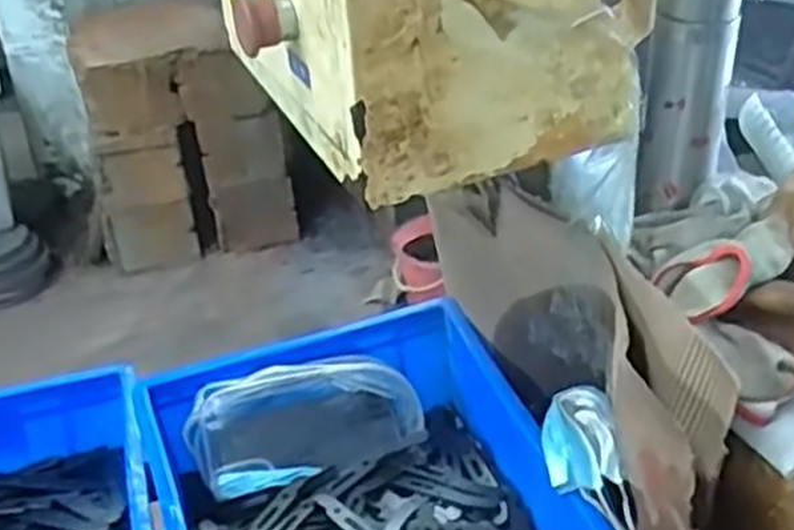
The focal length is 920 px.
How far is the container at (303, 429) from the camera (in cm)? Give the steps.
Edge pixels: (189, 451), (414, 389)
Real size ≈ 21.2 cm
Apparent size = √((414 - 189)² + (451 - 389)²) = 233 px
Depth = focal length × real size / apparent size = 920 × 21.2 / 233 = 83.7 cm
